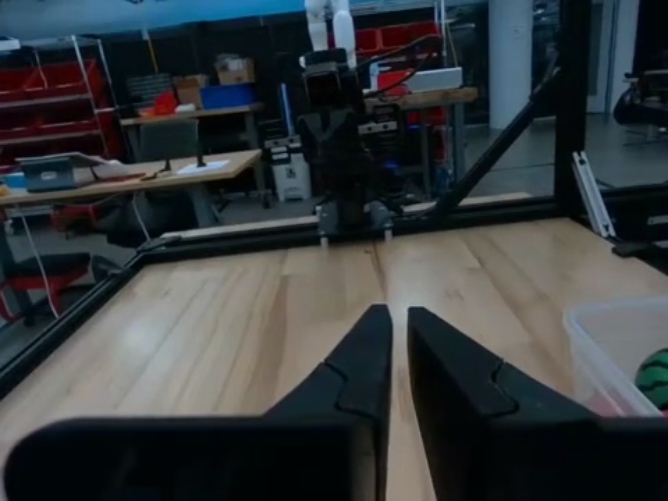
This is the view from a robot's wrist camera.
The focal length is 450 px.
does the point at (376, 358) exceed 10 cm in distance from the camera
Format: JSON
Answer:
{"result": false}
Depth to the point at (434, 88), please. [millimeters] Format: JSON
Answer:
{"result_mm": 2350}
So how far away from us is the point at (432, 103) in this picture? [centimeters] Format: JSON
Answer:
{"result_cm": 227.6}
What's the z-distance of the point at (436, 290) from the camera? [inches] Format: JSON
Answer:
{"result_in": 21.8}
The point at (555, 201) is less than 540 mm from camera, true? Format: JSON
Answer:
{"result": false}
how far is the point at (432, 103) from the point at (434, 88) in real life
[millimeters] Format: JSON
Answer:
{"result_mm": 132}
